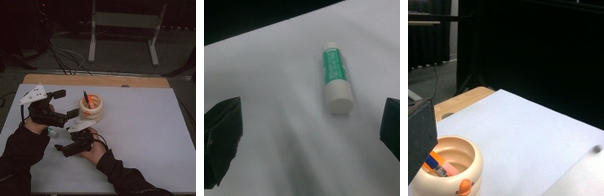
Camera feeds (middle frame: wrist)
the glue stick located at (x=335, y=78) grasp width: 2.2 centimeters
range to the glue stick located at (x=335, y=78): 18.0 centimeters
